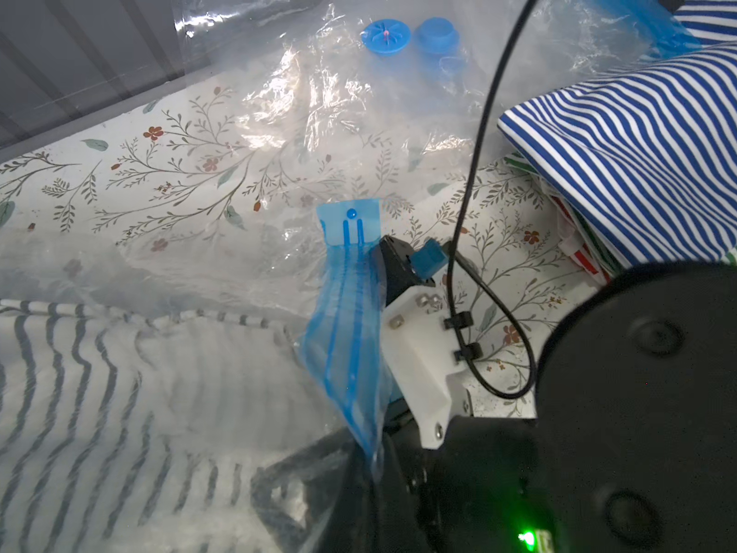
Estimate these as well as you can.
how far away is point 166,91 from the camera in this shot
Report lengths in cm.
It's roughly 34.3 centimetres from the lens.
Could you estimate how far point 640,202 is from the camera (cm)?
I'd estimate 22.4 centimetres.
Tell me: point 513,408 or point 152,235, which is nearer the camera?
Looks like point 513,408.
depth from camera for point 667,85
Report lengths in cm.
24.7 centimetres.
the depth at point 681,181 (cm)?
About 23.7 centimetres from the camera.
Estimate how far from the lens point 459,294 is. Report lengths in cm.
Roughly 27.1 centimetres.
